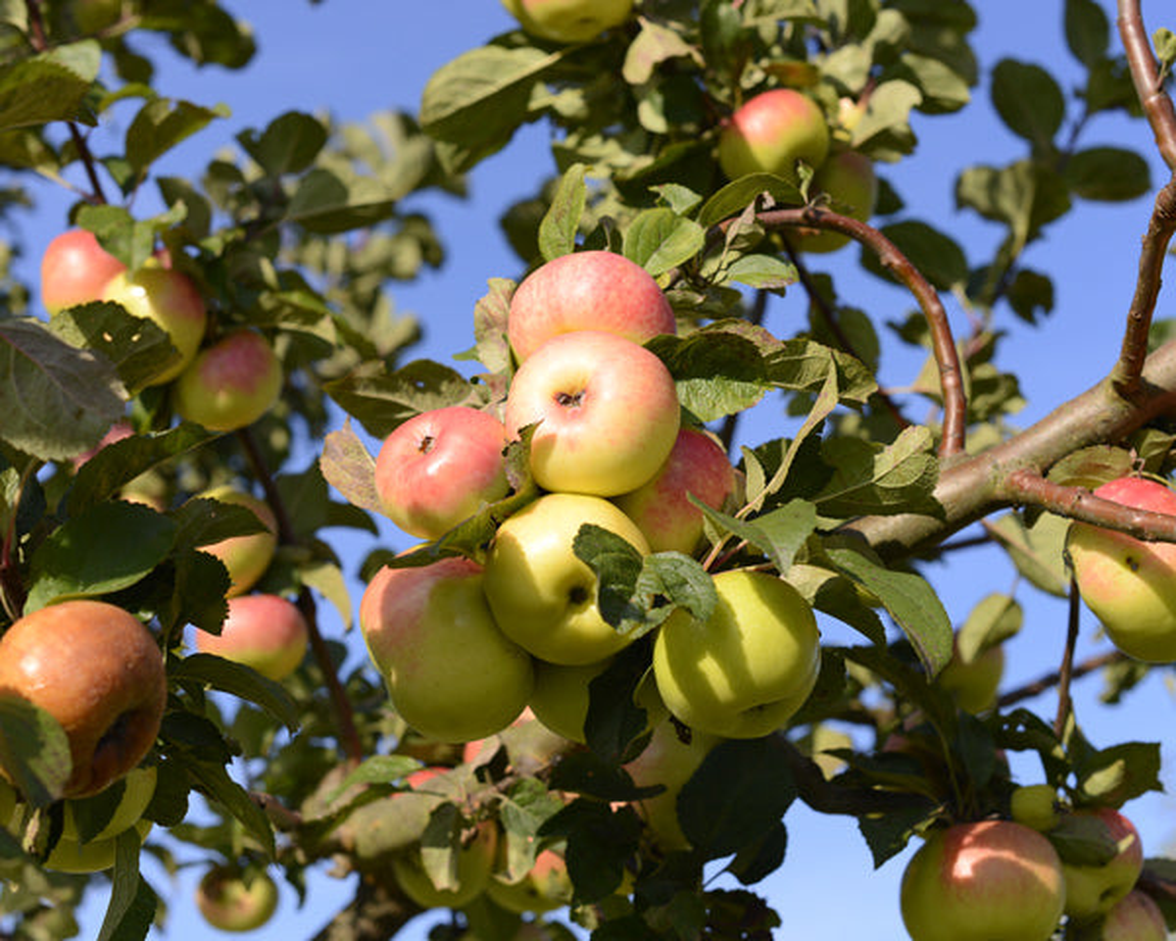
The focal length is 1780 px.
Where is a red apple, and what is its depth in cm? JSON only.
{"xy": [594, 412], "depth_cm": 63.2}
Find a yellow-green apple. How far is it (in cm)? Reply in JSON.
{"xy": [443, 651], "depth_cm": 65.1}
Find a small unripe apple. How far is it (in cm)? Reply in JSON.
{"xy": [230, 383], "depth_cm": 101.6}
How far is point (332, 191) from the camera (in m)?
1.112
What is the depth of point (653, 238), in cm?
73.5
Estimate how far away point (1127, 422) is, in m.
0.725
